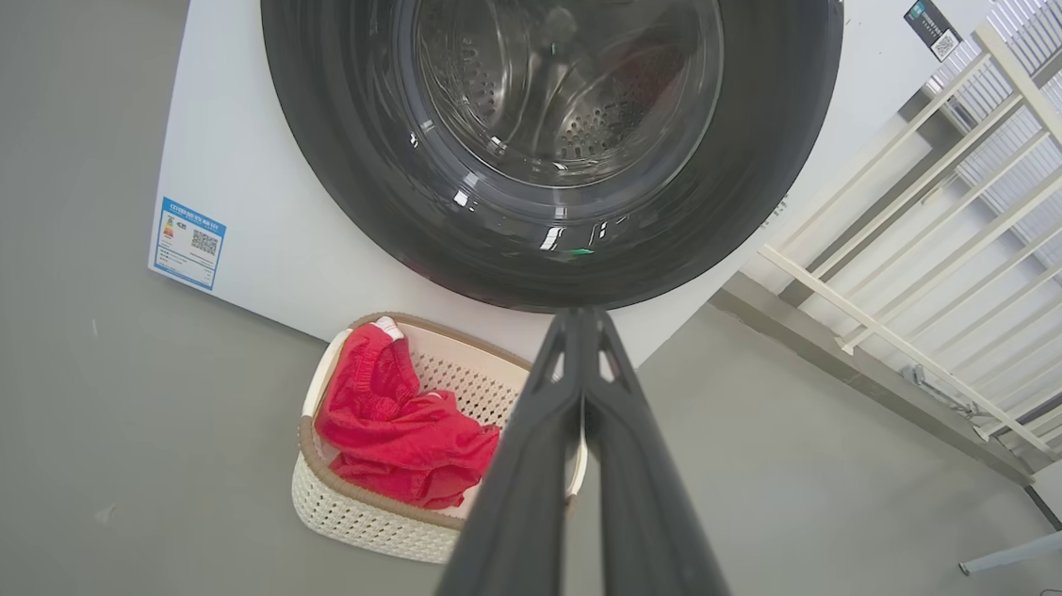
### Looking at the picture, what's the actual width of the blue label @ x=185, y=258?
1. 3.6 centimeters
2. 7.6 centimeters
2

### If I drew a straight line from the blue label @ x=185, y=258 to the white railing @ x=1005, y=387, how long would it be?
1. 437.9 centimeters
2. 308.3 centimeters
2

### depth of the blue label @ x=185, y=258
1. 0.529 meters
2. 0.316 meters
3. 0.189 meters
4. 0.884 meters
1

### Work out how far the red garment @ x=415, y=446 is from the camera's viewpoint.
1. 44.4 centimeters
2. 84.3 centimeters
1

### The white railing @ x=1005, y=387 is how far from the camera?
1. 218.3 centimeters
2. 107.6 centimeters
1

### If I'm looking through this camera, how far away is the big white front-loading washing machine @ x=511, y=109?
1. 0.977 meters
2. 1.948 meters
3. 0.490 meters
3

